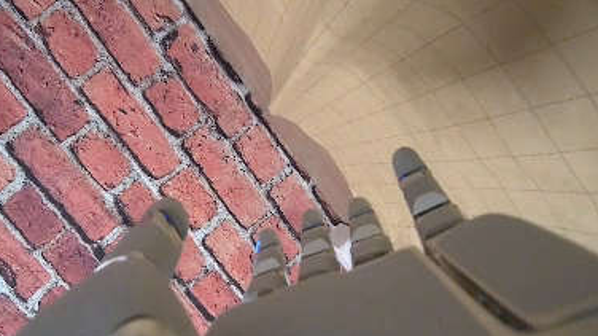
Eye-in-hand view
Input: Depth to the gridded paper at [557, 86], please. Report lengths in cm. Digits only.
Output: 16.6
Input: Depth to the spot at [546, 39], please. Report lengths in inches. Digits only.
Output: 6.1
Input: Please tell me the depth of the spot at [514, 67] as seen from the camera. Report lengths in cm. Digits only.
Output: 17.4
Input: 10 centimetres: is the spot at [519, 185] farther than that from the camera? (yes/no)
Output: Yes
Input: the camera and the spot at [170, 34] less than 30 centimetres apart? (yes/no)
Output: No
